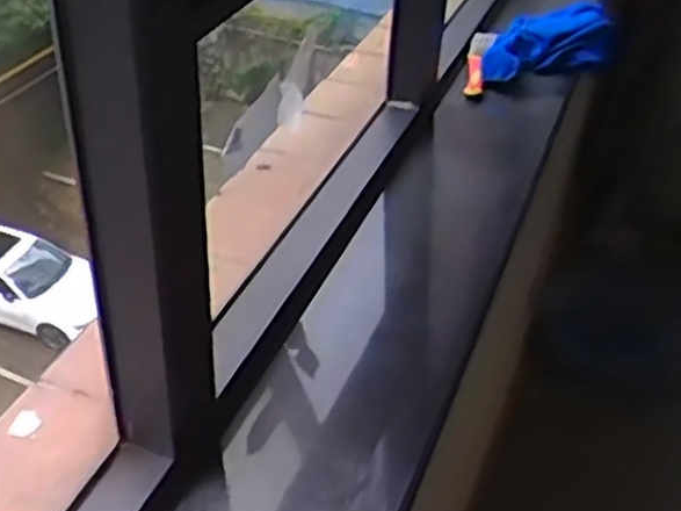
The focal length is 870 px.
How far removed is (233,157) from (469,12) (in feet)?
3.272

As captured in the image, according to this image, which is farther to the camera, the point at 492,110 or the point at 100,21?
the point at 492,110

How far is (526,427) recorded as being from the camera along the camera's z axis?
2.364 metres

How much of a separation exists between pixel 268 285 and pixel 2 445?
439mm

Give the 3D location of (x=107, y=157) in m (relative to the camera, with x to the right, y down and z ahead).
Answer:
(-0.127, -0.053, 0.469)

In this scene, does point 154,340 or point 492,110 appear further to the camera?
point 492,110

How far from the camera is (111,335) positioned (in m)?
0.545

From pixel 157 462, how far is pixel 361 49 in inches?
30.96

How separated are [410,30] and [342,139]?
157 millimetres

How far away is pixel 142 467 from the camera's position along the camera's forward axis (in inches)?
23.63

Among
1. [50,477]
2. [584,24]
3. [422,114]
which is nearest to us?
[50,477]

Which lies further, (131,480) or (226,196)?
(226,196)

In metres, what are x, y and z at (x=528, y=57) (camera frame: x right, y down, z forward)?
(0.250, -0.263, 1.166)

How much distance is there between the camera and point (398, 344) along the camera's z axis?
2.486 ft

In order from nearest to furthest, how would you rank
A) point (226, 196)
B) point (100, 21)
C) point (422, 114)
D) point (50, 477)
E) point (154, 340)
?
point (100, 21) → point (154, 340) → point (50, 477) → point (226, 196) → point (422, 114)

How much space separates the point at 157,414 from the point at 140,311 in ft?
0.286

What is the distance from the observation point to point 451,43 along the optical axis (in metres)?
1.629

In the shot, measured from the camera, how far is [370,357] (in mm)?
736

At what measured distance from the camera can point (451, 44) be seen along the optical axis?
1.632m

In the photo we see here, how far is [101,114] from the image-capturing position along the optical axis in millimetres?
453

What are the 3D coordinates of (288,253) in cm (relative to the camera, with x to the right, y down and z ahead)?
(-6.2, -0.2, 103.8)

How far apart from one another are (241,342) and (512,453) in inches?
59.36

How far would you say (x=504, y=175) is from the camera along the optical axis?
1232 mm
